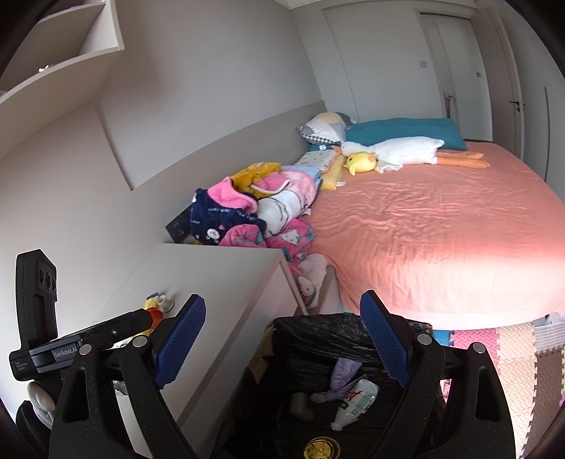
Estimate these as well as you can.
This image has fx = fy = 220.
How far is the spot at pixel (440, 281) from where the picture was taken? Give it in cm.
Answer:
62.0 centimetres.
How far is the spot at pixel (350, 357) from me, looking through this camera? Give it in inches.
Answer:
15.8 inches.
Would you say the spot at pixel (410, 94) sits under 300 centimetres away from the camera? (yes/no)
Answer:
Yes.
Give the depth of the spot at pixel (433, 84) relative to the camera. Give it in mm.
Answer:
1618 millimetres.
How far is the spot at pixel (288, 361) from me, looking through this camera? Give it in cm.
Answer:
44.3 centimetres.
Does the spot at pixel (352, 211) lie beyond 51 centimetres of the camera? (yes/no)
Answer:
Yes.
